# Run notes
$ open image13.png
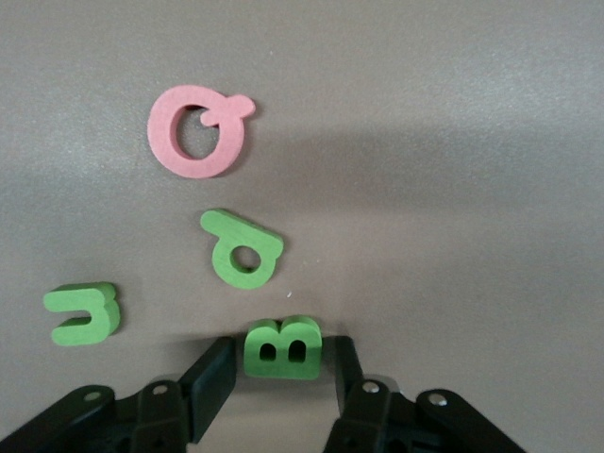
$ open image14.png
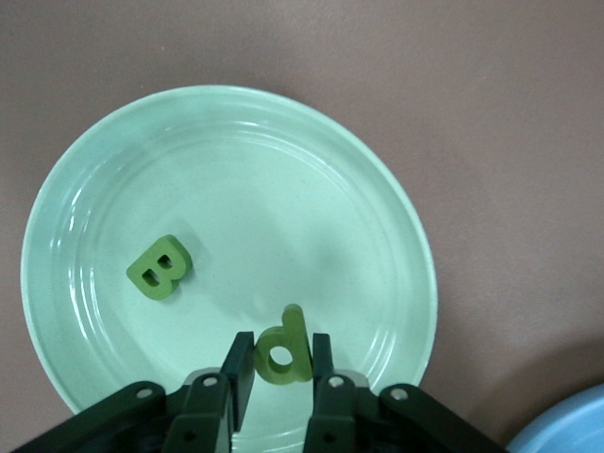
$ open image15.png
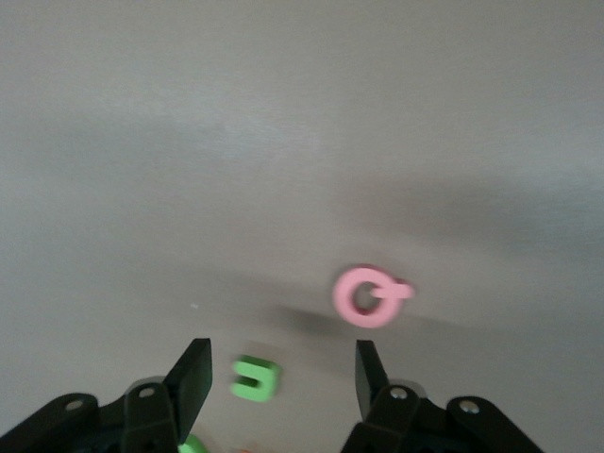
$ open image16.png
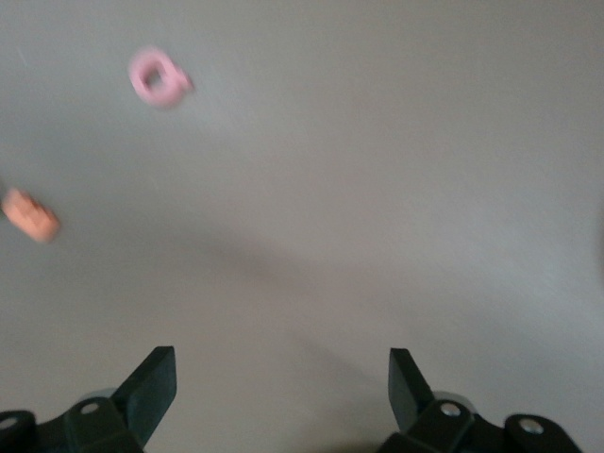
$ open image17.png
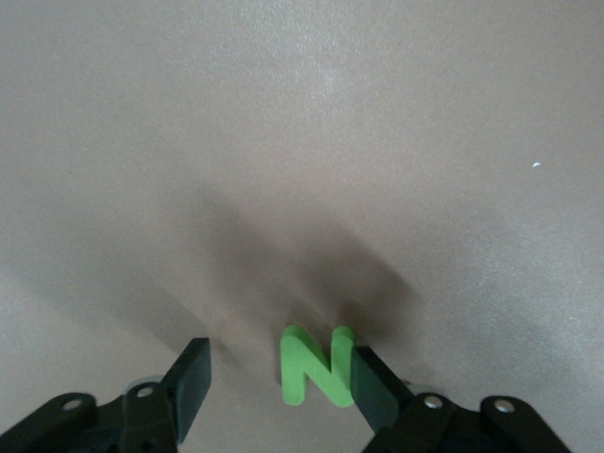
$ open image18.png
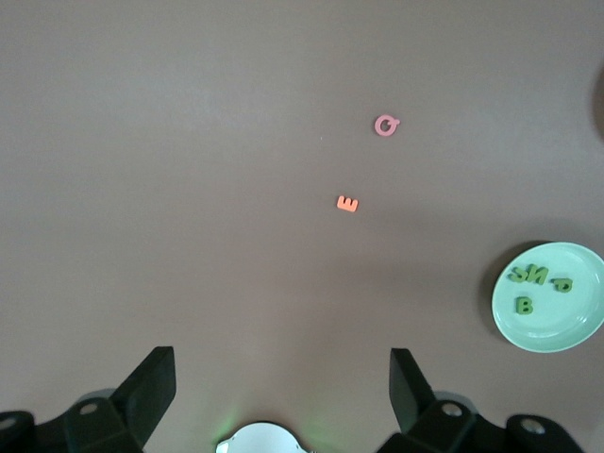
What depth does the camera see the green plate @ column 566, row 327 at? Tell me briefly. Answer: About 64.3 centimetres from the camera.
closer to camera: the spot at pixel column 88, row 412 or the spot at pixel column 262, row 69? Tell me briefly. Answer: The spot at pixel column 88, row 412, it seems.
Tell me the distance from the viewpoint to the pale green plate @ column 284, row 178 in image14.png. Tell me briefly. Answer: Close to 17.8 centimetres.
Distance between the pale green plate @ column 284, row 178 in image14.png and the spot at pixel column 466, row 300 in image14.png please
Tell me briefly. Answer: I'd say 11.1 centimetres.
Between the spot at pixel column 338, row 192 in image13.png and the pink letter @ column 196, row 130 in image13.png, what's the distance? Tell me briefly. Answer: I get 5.7 centimetres.
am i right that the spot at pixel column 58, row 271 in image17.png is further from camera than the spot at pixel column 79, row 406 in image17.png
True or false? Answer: True
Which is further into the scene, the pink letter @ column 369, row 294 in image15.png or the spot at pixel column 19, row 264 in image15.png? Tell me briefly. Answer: The spot at pixel column 19, row 264 in image15.png is the more distant one.
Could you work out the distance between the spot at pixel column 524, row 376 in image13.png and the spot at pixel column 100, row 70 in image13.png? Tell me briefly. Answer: 21.1 centimetres
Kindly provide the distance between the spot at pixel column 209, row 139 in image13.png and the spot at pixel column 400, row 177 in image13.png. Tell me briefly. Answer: About 7.4 centimetres apart.
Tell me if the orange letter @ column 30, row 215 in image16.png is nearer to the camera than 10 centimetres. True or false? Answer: False
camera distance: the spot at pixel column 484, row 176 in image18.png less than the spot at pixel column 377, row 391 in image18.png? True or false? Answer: True
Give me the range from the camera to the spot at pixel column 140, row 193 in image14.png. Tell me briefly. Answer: Depth: 18.4 centimetres.
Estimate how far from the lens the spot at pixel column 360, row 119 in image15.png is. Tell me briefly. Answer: I'd estimate 18.4 centimetres.
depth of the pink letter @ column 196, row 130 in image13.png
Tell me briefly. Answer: 13.4 centimetres.
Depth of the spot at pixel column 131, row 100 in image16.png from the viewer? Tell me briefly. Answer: Roughly 25.8 centimetres.
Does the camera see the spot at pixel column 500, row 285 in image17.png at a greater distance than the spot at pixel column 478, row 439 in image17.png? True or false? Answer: True
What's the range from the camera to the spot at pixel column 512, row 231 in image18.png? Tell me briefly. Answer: Looks like 61.7 centimetres.
